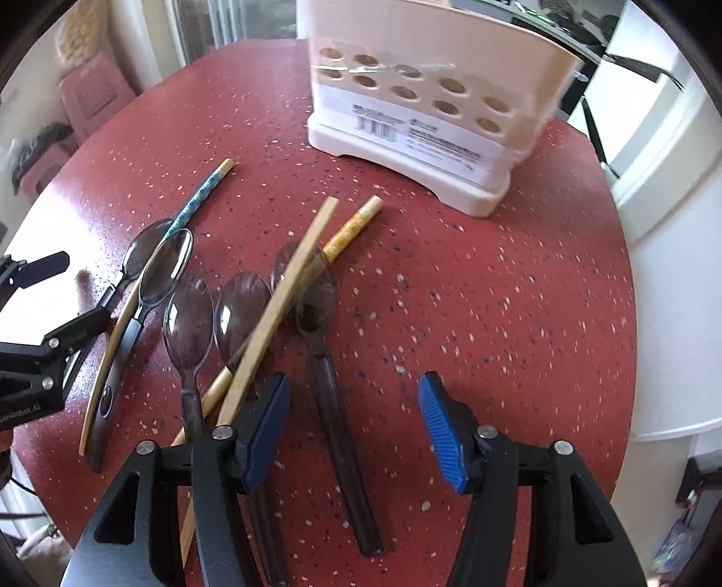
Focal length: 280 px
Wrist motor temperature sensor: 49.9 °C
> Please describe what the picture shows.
The picture shows dark translucent spoons and chopsticks lying on a red tabletop beside a pale pink perforated container, with black gripper fingers in the foreground.
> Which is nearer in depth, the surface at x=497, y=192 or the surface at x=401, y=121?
surface at x=401, y=121
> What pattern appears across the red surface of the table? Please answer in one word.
Speckled
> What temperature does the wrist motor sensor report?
The wrist motor sensor reports a temperature of 49.9 °C.
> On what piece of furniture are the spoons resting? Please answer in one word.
Table
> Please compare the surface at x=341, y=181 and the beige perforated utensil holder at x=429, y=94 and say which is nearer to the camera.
beige perforated utensil holder at x=429, y=94
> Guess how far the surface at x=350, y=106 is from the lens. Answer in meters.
0.144
